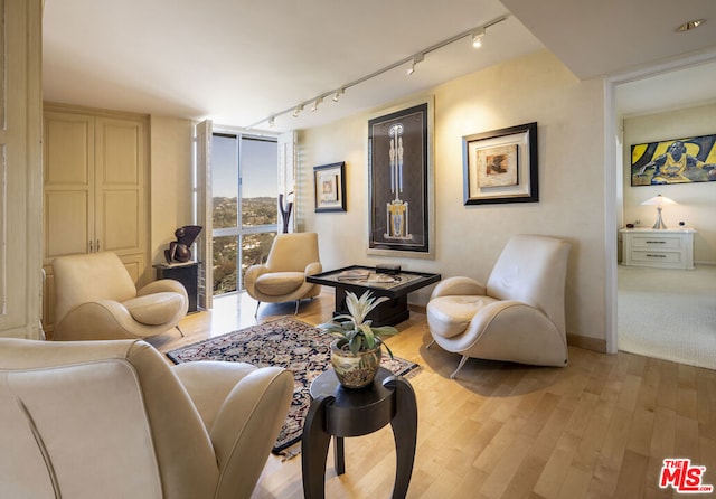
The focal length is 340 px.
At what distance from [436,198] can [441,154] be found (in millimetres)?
512

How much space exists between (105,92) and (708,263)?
9.54 meters

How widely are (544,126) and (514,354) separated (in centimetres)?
214

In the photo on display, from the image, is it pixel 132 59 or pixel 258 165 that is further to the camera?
pixel 258 165

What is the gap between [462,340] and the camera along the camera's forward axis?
8.42 ft

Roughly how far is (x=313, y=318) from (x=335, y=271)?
66 cm

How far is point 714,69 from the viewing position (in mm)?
4203

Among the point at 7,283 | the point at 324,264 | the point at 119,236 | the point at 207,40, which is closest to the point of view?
the point at 7,283

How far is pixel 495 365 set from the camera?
2.77 m

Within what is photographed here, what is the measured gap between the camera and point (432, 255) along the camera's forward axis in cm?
411

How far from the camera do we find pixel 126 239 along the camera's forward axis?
14.8ft

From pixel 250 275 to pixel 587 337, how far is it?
145 inches

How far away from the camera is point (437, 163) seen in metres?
4.04

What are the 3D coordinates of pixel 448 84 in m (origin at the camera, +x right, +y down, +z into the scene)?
(1.03, -1.89, 3.87)

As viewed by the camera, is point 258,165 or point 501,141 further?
point 258,165

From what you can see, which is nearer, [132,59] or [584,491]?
[584,491]

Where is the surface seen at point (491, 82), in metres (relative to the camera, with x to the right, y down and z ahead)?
(1.39, -1.74, 3.52)

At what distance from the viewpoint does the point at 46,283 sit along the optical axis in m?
3.87

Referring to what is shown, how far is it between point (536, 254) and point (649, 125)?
5.69 meters

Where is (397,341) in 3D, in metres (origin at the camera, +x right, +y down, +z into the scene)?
(0.39, 0.91, 3.34)

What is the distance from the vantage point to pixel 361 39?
2.84 meters

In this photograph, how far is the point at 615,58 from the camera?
257 cm

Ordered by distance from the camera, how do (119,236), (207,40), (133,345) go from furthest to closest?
(119,236) → (207,40) → (133,345)
